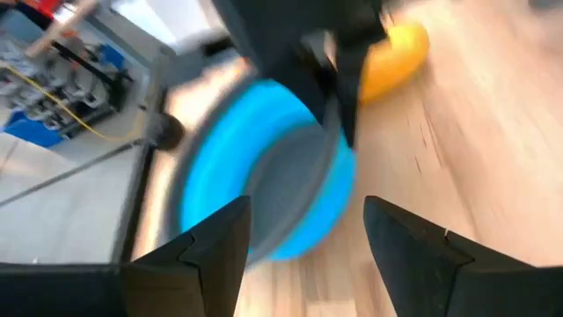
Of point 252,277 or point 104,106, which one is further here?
point 104,106

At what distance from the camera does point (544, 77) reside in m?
0.225

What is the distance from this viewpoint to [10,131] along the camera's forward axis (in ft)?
9.812

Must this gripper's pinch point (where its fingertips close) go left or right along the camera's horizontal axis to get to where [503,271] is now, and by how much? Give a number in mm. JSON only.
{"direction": "right", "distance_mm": 28}

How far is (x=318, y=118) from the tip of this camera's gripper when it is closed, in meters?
0.089

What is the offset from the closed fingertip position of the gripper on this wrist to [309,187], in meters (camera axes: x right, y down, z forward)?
(0.004, -0.004, 0.050)

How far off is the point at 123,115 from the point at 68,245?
118.0 cm

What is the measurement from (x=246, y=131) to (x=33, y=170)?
13.207ft

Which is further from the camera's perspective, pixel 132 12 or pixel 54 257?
pixel 54 257

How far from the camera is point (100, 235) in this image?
6.498 feet

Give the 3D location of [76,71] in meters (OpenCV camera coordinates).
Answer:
(-1.823, -0.787, 2.480)

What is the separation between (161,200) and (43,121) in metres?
3.328

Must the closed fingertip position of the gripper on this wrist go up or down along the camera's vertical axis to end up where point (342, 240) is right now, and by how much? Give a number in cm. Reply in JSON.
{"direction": "down", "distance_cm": 5.1}

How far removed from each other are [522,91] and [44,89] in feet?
10.151

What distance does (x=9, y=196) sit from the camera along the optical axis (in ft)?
10.430

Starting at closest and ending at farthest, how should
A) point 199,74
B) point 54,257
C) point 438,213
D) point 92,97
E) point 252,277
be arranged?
point 199,74
point 438,213
point 252,277
point 54,257
point 92,97

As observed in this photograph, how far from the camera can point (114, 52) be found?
294.0 centimetres

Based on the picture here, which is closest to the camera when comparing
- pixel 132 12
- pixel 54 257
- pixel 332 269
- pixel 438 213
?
pixel 438 213

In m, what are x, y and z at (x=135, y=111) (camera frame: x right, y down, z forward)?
(-1.345, -0.449, 2.557)

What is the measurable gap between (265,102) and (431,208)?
161 mm

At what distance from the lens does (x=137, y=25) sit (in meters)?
0.474

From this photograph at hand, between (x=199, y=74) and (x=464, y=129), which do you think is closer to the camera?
(x=199, y=74)

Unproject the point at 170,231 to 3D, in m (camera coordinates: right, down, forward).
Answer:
(-0.087, 0.053, 0.216)

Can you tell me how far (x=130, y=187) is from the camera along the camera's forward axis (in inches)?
16.97

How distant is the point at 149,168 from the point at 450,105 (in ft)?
1.364

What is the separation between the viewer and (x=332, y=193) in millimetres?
181

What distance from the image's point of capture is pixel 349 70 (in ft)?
0.517
